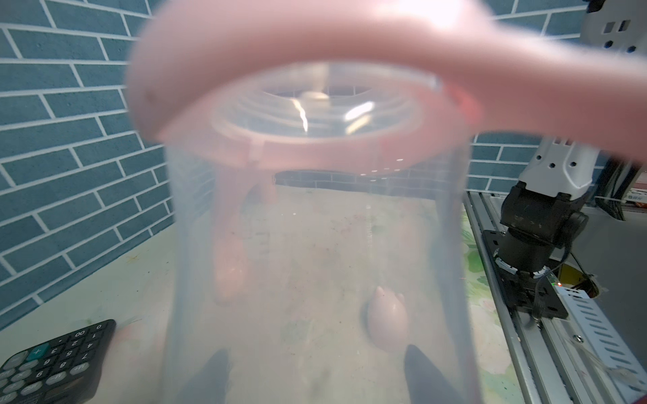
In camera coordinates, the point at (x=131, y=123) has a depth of 50.4 centimeters.
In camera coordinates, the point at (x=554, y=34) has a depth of 46.7 centimeters.
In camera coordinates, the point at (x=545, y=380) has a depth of 26.7 centimeters.
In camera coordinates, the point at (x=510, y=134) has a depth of 56.7 centimeters.
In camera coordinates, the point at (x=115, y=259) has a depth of 51.0 centimeters.
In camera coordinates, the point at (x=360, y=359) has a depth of 28.1 centimeters.
